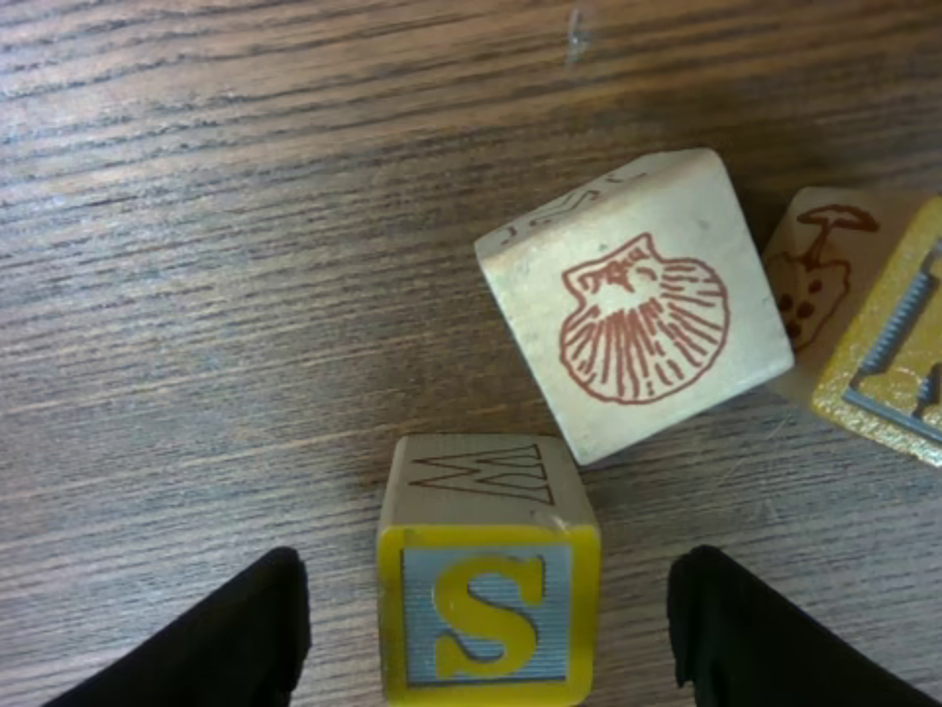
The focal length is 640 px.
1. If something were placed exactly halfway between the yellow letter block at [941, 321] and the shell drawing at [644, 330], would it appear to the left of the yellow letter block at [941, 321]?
Yes.
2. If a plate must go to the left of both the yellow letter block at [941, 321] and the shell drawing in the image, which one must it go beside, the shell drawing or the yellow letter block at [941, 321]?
The shell drawing.
